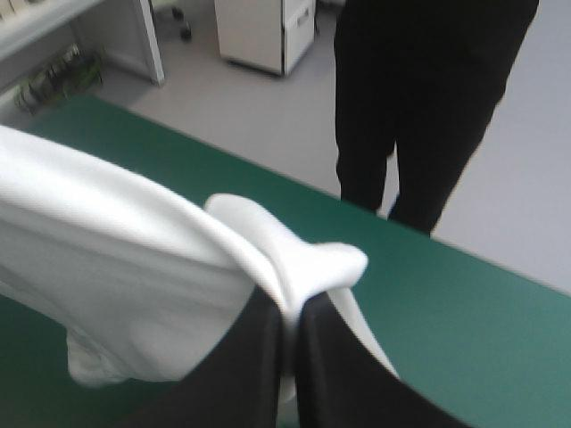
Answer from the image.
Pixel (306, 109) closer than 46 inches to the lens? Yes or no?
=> no
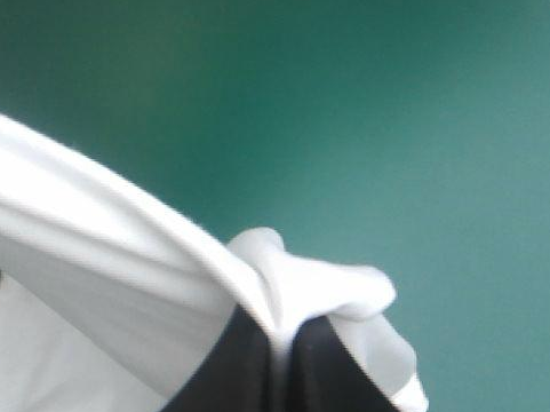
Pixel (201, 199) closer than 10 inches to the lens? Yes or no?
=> no
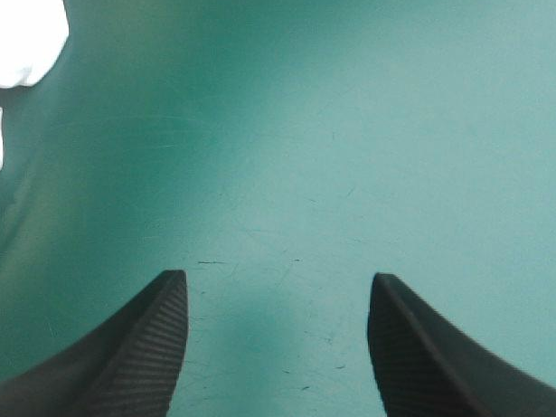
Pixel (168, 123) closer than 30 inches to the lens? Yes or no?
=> yes
